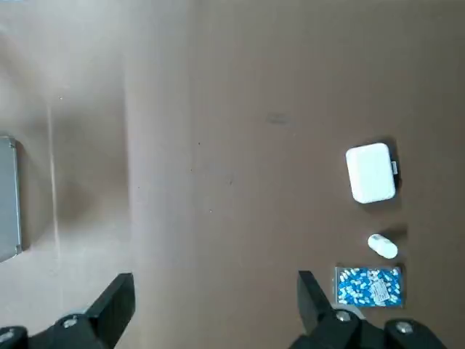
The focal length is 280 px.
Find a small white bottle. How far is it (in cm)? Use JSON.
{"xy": [378, 243], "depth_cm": 53.5}
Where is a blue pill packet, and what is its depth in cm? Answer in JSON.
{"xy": [360, 286], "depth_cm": 56.7}
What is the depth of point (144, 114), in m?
0.570
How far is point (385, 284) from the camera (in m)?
0.565
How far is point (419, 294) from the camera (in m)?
0.574
